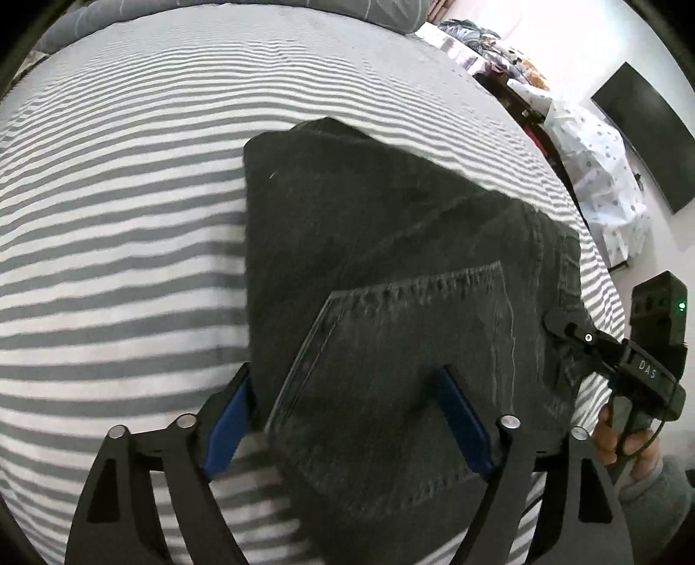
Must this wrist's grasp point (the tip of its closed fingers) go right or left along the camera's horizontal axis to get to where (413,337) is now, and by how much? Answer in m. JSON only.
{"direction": "right", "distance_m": 0.027}

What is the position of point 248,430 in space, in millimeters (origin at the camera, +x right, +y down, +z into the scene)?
(-40, 56, 92)

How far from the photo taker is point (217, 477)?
8.0 cm

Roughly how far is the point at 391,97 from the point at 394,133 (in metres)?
0.095

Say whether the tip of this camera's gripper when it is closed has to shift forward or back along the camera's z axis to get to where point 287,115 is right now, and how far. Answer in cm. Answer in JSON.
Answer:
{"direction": "forward", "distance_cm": 4.0}

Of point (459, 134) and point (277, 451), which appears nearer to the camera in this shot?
point (277, 451)

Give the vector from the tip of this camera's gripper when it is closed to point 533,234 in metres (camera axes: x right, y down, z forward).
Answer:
(0.128, -0.075, 0.019)

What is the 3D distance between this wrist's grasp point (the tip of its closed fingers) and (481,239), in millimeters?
99

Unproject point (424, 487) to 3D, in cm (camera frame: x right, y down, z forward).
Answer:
(3.2, 8.3, 8.8)

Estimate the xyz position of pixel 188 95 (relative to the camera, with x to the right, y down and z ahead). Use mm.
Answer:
(-135, -166, 148)

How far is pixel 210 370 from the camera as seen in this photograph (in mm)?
95

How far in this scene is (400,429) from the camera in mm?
93

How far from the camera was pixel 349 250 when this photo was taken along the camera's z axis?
104mm

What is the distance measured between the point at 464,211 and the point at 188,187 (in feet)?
0.507

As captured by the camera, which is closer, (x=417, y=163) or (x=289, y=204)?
(x=289, y=204)

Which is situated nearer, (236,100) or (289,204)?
(289,204)

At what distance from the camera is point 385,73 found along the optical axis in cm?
29.2

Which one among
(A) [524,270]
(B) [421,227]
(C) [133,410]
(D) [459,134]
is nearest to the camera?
(C) [133,410]

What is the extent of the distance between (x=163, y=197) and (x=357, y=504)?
173 mm

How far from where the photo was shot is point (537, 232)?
0.152 metres

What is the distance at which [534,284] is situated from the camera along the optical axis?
0.151 metres

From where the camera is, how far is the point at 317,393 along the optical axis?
8.8cm

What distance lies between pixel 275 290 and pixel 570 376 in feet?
0.666

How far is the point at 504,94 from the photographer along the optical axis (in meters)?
1.193

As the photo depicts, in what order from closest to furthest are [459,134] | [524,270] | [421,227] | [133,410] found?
[133,410]
[421,227]
[524,270]
[459,134]

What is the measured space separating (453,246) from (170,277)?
5.35 inches

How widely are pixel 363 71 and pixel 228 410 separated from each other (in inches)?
15.18
